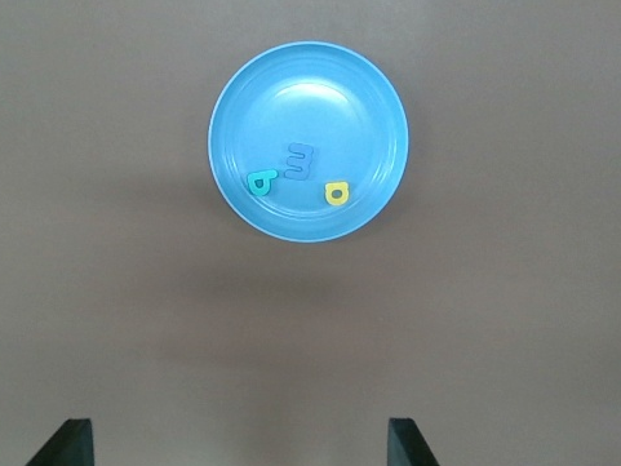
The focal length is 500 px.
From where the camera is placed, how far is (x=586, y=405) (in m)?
0.631

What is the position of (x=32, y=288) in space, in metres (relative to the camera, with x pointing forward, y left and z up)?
(0.552, 0.320, -0.064)

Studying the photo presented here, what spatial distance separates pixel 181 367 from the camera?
0.590 meters

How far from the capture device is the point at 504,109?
52.0 cm

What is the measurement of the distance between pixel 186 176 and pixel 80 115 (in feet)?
0.407

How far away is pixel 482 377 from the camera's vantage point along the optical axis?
61.2 cm

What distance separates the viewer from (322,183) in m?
0.528

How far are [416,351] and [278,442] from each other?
0.209 metres

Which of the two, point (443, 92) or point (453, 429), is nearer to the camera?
point (443, 92)

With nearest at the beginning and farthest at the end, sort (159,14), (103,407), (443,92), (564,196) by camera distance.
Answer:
(159,14)
(443,92)
(564,196)
(103,407)

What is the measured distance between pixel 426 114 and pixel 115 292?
39.2cm

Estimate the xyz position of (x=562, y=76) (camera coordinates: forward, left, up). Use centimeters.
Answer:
(51.4, -24.8, 15.5)

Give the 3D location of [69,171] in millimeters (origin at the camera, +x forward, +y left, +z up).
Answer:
(516, 258, 66)

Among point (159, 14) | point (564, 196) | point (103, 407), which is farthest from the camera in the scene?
point (103, 407)

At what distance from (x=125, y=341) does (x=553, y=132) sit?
1.716 ft

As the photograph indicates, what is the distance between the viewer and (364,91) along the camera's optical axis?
1.640 feet

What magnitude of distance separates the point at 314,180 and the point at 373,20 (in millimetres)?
165

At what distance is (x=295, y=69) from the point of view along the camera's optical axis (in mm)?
491

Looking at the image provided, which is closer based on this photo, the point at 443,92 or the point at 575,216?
the point at 443,92

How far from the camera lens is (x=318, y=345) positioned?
0.589m

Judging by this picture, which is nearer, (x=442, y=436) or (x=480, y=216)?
(x=480, y=216)

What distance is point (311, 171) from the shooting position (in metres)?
0.524

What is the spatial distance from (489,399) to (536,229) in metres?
0.218
